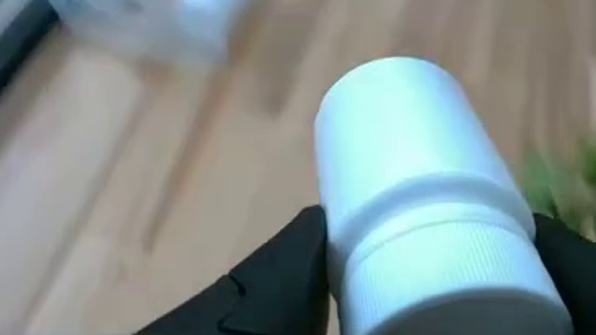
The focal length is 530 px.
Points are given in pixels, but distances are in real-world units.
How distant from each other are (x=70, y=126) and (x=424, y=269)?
36.7cm

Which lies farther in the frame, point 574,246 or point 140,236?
point 140,236

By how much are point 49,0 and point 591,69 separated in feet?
1.38

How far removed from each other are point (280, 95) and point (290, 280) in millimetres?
337

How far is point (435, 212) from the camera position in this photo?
0.268 feet

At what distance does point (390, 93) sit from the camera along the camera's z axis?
0.365 ft

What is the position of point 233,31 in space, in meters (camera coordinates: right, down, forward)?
(-0.048, -0.106, 0.419)

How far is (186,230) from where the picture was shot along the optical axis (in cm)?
35.4

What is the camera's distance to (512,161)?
36.7cm

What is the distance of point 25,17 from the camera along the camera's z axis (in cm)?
42.6

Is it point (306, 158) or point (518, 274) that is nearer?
point (518, 274)

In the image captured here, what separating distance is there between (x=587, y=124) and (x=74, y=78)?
38.9cm

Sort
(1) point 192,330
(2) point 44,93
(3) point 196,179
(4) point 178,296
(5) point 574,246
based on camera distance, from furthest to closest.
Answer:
(2) point 44,93
(3) point 196,179
(4) point 178,296
(5) point 574,246
(1) point 192,330

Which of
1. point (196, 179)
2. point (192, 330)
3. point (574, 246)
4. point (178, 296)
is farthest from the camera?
point (196, 179)

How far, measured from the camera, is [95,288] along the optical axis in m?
0.34

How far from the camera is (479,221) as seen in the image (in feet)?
0.26

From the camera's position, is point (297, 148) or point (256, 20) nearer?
point (297, 148)

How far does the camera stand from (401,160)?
0.300 ft

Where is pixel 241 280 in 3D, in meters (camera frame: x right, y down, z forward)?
(-0.007, 0.015, 0.075)

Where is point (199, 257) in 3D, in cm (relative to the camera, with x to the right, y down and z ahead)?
(-5.9, 5.6, 34.4)

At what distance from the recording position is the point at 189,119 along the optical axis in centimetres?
39.5

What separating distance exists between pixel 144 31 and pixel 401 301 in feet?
1.24

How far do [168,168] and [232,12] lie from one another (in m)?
0.13
